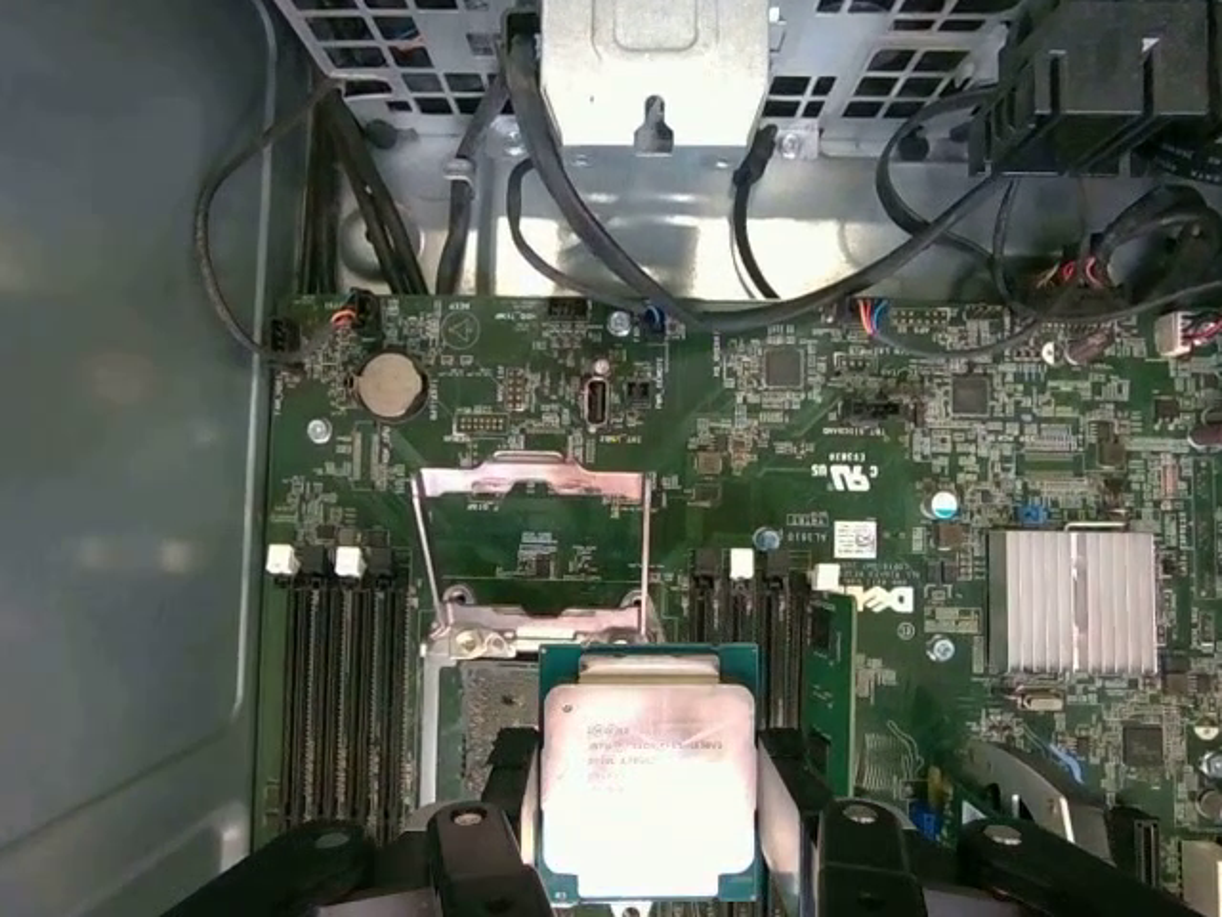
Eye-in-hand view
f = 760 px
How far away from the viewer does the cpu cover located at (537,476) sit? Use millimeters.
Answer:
236mm
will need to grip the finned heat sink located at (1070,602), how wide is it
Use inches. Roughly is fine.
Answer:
2in
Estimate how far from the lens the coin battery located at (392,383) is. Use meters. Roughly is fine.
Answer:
0.23m
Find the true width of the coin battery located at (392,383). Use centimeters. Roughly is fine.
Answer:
2cm
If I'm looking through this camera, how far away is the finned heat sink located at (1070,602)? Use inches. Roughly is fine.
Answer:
9in
